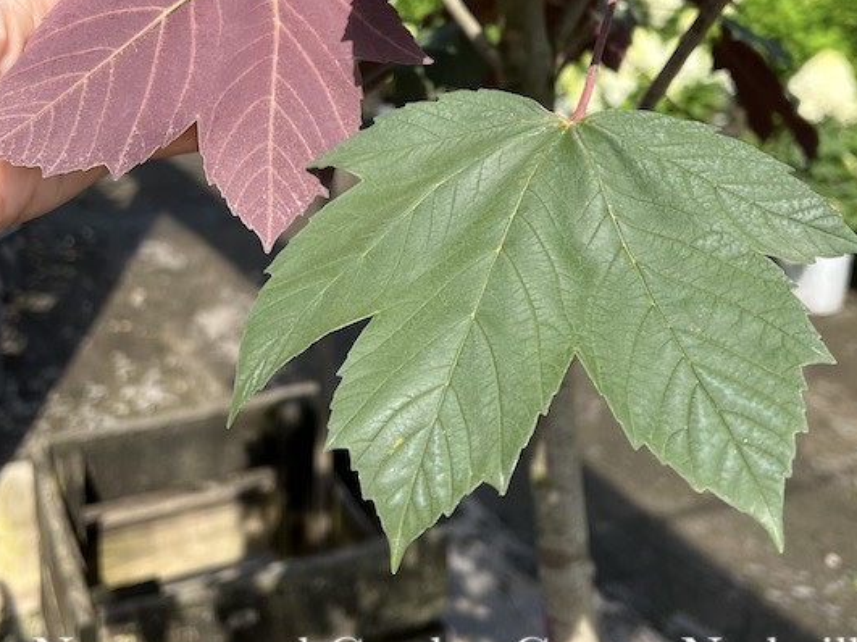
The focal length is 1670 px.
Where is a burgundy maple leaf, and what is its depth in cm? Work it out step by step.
Pixel: (194, 29)
Endpoints: (55, 10), (423, 58)
Span in the image = sqrt((423 - 55)**2 + (58 - 10)**2) = 371 px
Physical span ~ 10.6 cm
Depth = focal length * physical span / span in the image = 1670 * 10.6 / 371 = 47.7 cm
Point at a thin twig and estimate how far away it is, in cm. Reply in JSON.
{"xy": [609, 8], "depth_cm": 49.3}
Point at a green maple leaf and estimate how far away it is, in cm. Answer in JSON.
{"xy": [544, 294], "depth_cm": 44.1}
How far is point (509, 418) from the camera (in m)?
0.430
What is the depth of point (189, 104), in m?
0.475
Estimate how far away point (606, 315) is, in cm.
43.9
